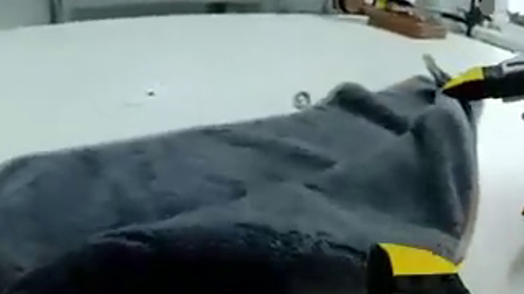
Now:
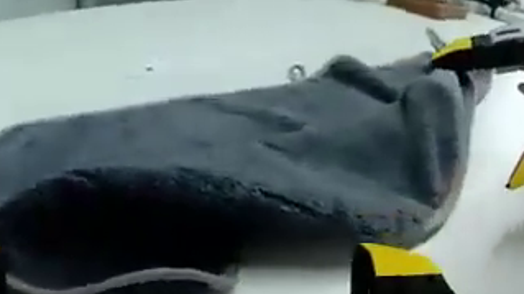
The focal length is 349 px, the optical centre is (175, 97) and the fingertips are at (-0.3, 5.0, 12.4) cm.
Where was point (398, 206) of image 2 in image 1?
[426, 238]
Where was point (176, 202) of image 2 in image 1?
[241, 261]
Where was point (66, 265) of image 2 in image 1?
out of view
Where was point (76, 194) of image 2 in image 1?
[129, 259]
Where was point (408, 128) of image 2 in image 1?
[424, 161]
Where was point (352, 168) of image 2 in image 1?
[375, 203]
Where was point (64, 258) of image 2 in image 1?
out of view
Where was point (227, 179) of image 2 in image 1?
[294, 233]
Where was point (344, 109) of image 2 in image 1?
[358, 140]
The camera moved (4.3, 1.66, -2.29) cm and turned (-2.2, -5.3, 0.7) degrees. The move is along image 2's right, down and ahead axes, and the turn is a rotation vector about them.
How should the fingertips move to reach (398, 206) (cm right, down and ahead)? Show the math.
Same point in image 1: (426, 238)
Lens distortion: too large to triangulate
Depth by eye ~ 17.8 cm
Right of the camera ~ 13.9 cm
Down from the camera ~ 6.8 cm
Offset = (right, down, depth) - fingertips = (13.9, 6.8, 17.8) - (-0.3, 5.0, 12.4) = (14.2, 1.8, 5.4) cm
Between the fingers? no
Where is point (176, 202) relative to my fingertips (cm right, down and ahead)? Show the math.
Same point in image 1: (241, 261)
Lens distortion: large, but it has little effect on this depth
Without the rotation = (241, 261) rotated by (2.2, 5.3, -0.7) degrees = (276, 247)
Parallax in x = 276 - 176 = 100 px
Pixels from centre = 276 - 175 = 101 px
Depth = (focal length * move right - pixels from centre * move ahead) / parallax = (349 * 4.3 - 101 * (-2.29)) / 100 = (1500.7 - (-231.29)) / 100 = 1731.99 / 100 = 17.3 cm
Right of the camera ~ 0.0 cm
Down from the camera ~ 5.4 cm
Offset = (right, down, depth) - fingertips = (0.0, 5.4, 17.3) - (-0.3, 5.0, 12.4) = (0.3, 0.4, 4.9) cm
Between the fingers? no
